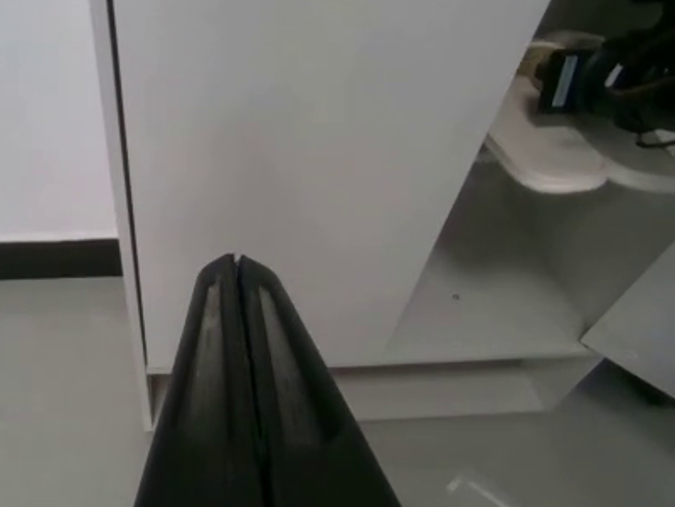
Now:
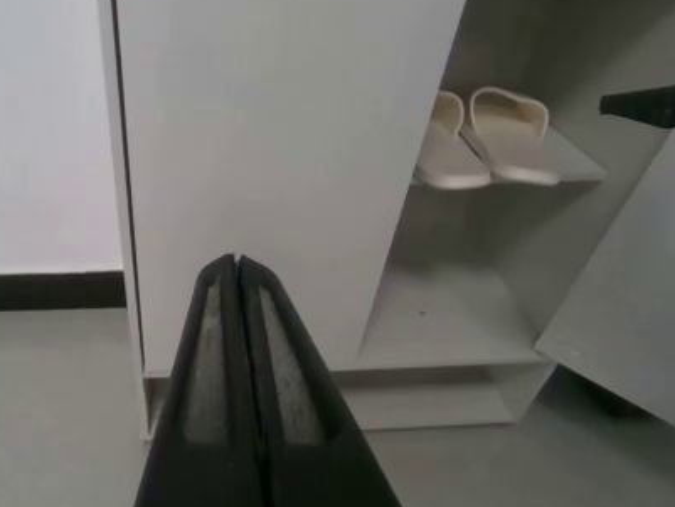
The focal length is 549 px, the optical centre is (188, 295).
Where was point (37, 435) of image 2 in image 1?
[32, 422]
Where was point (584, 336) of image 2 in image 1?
[644, 334]
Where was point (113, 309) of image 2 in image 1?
[113, 278]
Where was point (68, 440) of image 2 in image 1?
[64, 428]
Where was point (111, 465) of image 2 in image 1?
[111, 457]
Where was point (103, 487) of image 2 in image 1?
[102, 481]
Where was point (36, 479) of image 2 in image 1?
[30, 471]
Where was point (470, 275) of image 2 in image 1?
[512, 253]
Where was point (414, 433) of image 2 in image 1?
[437, 422]
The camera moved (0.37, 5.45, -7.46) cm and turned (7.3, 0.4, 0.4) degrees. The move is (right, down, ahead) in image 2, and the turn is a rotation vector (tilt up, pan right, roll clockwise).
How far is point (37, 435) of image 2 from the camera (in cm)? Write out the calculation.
Same point in image 1: (32, 422)
Lens distortion: small
With the camera's turn undone = (32, 422) rotated by (-7.3, -0.4, -0.4) degrees = (23, 500)
Disparity in y = 500 - 435 = 65 px
Pixels from centre = 500 - 295 = 205 px
Depth = (focal length * move down - pixels from centre * move ahead) / disparity = (549 * 5.45 - 205 * (-7.46)) / 65 = (2992.05 - (-1529.3)) / 65 = 4521.35 / 65 = 69.6 cm
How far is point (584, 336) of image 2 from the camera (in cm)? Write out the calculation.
Same point in image 1: (644, 334)
Lens distortion: too large to triangulate
Depth: about 57.4 cm
